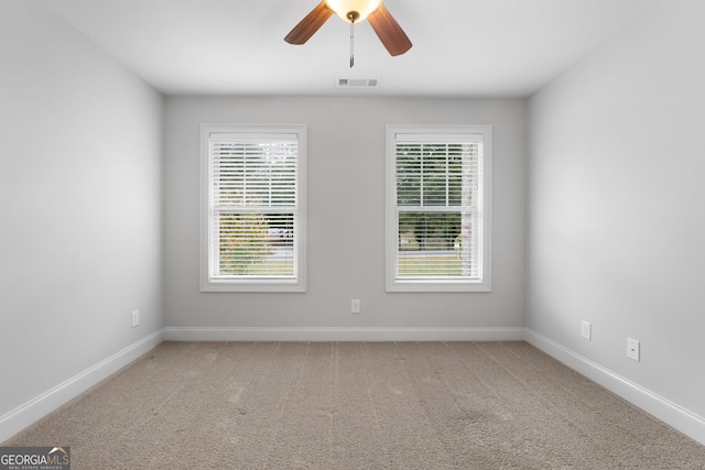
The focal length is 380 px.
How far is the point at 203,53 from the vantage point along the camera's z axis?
9.85ft

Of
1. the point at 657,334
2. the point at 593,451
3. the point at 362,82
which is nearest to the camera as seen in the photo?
the point at 593,451

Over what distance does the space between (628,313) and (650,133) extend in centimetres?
120

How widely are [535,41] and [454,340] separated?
279cm

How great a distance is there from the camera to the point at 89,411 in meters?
2.44

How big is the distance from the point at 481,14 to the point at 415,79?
41.6 inches

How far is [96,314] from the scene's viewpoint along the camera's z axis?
2.90m

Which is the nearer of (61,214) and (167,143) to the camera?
(61,214)

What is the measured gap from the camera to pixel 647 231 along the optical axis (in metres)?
2.46

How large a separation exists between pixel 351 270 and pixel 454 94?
6.78ft

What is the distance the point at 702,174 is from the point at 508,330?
92.4 inches

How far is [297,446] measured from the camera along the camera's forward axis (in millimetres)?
2035

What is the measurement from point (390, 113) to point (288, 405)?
9.53 ft

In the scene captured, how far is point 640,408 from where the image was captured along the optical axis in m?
2.49

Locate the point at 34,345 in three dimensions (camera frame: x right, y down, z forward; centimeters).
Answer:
(-192, 67, 232)

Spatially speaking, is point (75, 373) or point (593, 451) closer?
point (593, 451)

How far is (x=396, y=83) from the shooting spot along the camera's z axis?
3.59 meters

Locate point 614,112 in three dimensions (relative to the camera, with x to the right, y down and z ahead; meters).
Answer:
(1.88, -0.88, 2.75)

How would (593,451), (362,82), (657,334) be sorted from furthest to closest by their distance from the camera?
(362,82) > (657,334) > (593,451)

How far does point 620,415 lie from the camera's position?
240 cm

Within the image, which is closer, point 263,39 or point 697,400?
point 697,400

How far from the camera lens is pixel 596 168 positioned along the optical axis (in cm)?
295

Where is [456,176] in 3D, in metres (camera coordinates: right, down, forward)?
(1.10, -0.62, 4.06)
